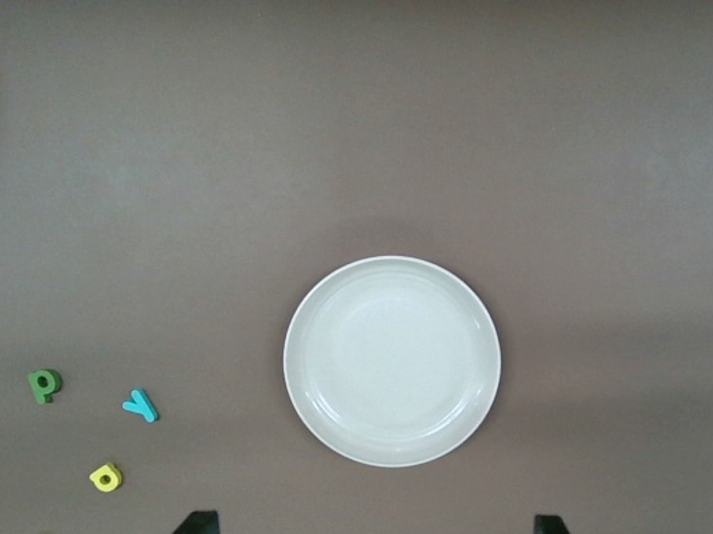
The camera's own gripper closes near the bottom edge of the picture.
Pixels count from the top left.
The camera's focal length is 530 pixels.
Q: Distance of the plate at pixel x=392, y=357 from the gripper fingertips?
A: 34.4 cm
